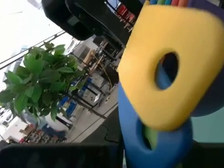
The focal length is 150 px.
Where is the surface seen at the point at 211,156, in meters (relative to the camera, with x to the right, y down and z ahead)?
(0.024, 0.017, 0.035)

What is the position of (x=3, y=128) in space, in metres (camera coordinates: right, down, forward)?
(-3.031, 1.234, 4.264)

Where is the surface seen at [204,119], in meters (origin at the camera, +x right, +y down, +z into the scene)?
(0.208, 0.079, 0.331)

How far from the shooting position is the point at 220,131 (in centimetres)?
28.4

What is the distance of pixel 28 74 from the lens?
0.32 m

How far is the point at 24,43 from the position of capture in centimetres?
326.8

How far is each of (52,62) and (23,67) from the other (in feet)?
0.21

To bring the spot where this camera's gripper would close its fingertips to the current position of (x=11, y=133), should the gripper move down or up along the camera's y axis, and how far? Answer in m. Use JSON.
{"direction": "down", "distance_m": 1.392}

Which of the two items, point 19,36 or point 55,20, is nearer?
point 55,20

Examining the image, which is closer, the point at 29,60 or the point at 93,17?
the point at 93,17

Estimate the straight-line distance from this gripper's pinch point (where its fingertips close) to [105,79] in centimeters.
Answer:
437.3

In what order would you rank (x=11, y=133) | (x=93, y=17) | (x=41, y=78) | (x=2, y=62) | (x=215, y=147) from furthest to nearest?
(x=11, y=133), (x=2, y=62), (x=41, y=78), (x=93, y=17), (x=215, y=147)

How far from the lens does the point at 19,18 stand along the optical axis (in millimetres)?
3016

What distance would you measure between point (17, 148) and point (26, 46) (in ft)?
12.63

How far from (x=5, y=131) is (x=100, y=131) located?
17.433 ft

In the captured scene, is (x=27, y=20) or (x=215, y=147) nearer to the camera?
(x=215, y=147)

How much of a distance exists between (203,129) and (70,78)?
33.3cm

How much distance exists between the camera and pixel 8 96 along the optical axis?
1.060ft

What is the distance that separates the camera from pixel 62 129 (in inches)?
203.96

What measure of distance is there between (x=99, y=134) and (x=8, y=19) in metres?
3.59

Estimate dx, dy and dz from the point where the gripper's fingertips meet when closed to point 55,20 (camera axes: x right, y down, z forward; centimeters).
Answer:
(-6.6, -7.9, 3.3)

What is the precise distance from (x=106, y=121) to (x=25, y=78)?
29.9 cm

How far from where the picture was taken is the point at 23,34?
319.3cm

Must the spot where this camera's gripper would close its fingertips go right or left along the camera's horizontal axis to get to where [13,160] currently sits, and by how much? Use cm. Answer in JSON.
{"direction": "left", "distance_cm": 3.7}

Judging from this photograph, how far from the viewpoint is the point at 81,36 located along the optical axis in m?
0.17

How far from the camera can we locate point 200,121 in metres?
0.34

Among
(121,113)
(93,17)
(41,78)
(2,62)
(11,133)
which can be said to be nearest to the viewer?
(121,113)
